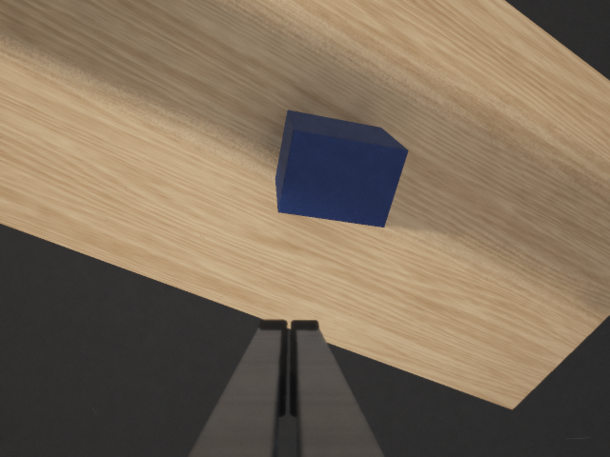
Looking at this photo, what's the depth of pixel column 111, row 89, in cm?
Looks like 23.7 centimeters.
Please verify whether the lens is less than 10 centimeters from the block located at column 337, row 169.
no
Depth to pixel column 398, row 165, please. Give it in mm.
It's about 215 millimeters away.
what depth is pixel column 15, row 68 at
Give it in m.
I'd estimate 0.227 meters.
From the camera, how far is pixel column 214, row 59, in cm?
23.5 centimeters or so.
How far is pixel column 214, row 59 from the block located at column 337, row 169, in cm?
Roughly 10.0 centimeters.
